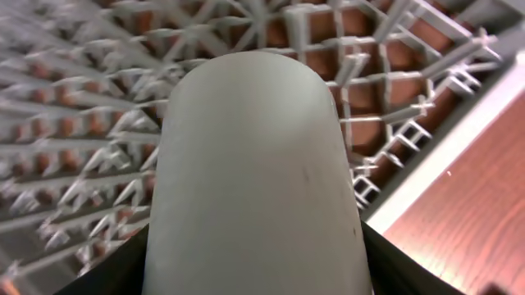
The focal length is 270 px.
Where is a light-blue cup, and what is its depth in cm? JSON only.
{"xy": [255, 180], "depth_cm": 6.7}
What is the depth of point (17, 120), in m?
0.325
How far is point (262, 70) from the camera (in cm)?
8.2
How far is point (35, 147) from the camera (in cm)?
32.0
